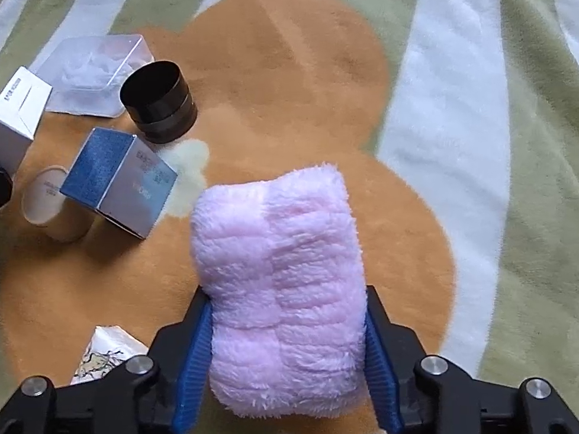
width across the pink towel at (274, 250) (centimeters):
5
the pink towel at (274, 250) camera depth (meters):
0.10
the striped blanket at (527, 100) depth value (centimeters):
17
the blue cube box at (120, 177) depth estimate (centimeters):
14
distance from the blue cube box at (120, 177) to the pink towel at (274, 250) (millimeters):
81
